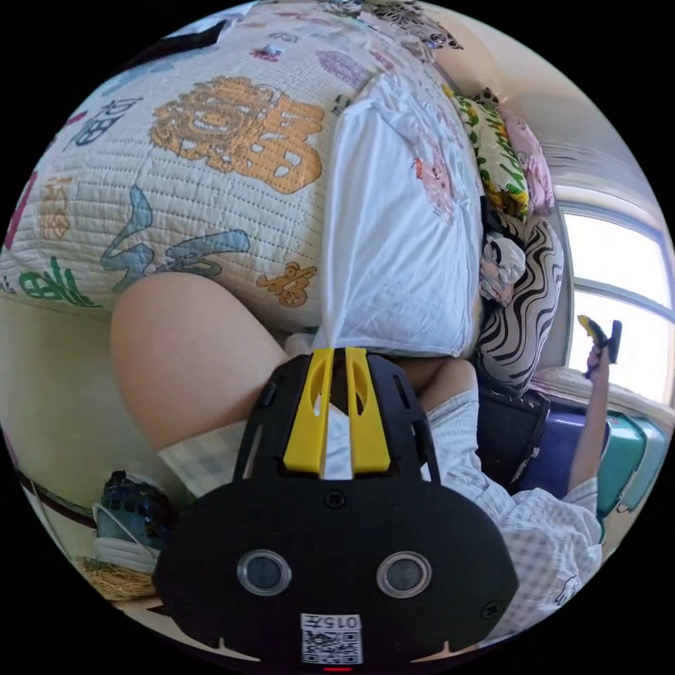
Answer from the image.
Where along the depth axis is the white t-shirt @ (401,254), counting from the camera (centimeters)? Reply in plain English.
Along the camera's viewing axis, the white t-shirt @ (401,254) is 25.6 cm out.

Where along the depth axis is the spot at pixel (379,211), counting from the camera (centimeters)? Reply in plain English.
Along the camera's viewing axis, the spot at pixel (379,211) is 21.7 cm out.

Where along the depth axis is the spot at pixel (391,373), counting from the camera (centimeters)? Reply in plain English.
Along the camera's viewing axis, the spot at pixel (391,373) is 9.8 cm out.

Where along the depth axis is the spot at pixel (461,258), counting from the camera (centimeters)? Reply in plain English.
Along the camera's viewing axis, the spot at pixel (461,258) is 42.1 cm out.

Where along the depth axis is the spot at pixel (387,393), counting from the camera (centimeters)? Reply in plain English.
Along the camera's viewing axis, the spot at pixel (387,393) is 8.7 cm out.

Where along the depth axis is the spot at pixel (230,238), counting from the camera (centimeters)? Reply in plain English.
Along the camera's viewing axis, the spot at pixel (230,238) is 13.2 cm out.

